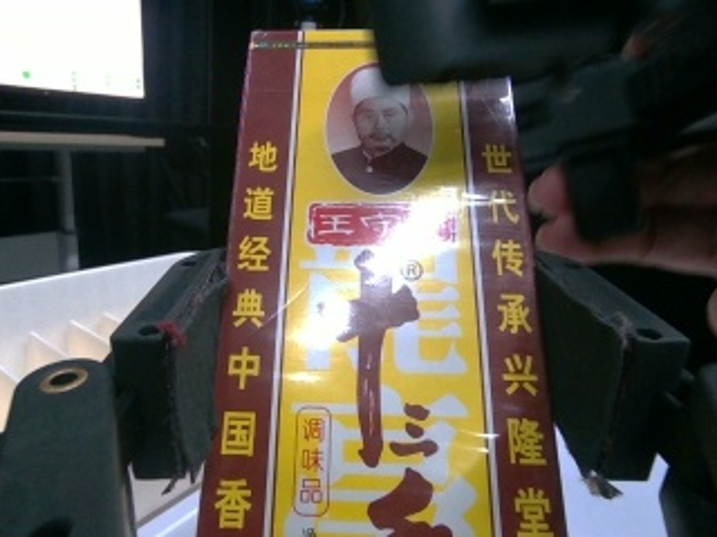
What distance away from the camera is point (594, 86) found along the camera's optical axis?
5.78 inches

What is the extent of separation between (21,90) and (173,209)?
88.0 cm

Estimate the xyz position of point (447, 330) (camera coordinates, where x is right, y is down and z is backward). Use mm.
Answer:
(14, 10, -81)

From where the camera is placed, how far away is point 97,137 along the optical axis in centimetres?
119.8

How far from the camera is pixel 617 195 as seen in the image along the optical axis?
0.531ft

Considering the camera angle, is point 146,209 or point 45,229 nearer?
point 45,229

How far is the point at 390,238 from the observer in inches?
3.50

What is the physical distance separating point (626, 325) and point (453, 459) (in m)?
0.03

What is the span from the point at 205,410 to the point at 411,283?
0.04 meters

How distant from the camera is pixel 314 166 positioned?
94 mm

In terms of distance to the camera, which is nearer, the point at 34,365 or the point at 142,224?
the point at 34,365

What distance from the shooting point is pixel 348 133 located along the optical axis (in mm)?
97

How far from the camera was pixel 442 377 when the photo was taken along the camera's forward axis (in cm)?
7.8

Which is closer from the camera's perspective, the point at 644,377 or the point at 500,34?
the point at 644,377

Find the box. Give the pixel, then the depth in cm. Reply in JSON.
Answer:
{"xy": [382, 325], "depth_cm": 8.2}

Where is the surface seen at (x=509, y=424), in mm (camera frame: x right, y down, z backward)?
(24, 25, -78)

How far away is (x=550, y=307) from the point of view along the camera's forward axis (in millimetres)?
80

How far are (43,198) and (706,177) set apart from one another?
2123mm
